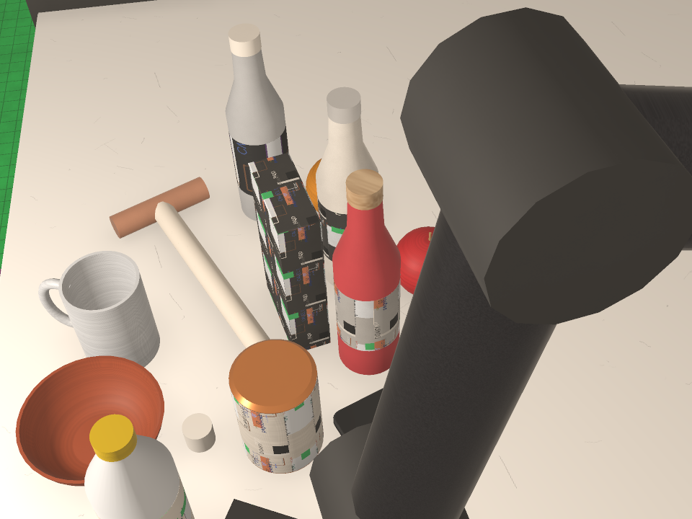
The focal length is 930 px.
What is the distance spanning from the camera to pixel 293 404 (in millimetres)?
751

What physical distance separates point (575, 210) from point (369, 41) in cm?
92.5

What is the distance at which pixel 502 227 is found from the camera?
0.365m

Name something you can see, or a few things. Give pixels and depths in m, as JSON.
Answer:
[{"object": "bottle", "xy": [252, 111], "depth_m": 0.920}]

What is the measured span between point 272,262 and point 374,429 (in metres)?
0.329

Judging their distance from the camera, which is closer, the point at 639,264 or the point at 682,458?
the point at 639,264

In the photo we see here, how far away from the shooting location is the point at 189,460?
84.1 cm

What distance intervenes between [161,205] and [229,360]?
0.695 ft

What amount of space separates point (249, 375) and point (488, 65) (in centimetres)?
43.3

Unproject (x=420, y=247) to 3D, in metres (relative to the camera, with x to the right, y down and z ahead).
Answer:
(0.074, -0.012, 0.912)

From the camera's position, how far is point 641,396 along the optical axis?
0.869m

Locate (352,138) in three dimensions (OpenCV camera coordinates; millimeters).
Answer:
(5, -109, 827)

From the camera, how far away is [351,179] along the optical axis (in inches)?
29.23

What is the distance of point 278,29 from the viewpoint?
1272 mm

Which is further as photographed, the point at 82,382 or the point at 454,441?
the point at 82,382

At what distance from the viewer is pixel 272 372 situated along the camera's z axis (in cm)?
76.9

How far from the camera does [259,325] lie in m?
0.915

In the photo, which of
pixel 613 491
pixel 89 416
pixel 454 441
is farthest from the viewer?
pixel 89 416
